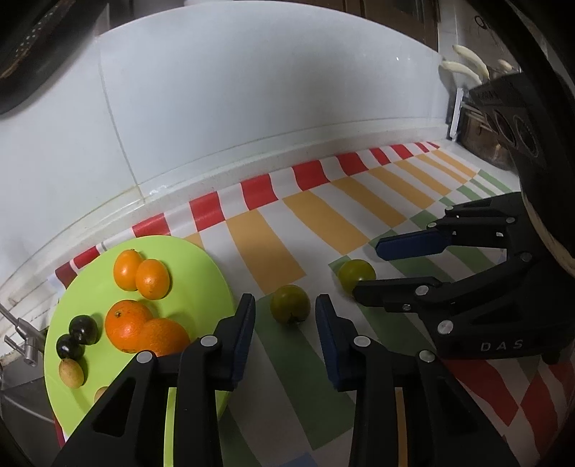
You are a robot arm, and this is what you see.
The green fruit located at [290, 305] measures 0.026 m across.
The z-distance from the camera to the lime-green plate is 0.150 m.
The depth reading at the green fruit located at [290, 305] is 0.134 m.
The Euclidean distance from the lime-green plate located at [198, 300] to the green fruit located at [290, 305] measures 0.069 m.
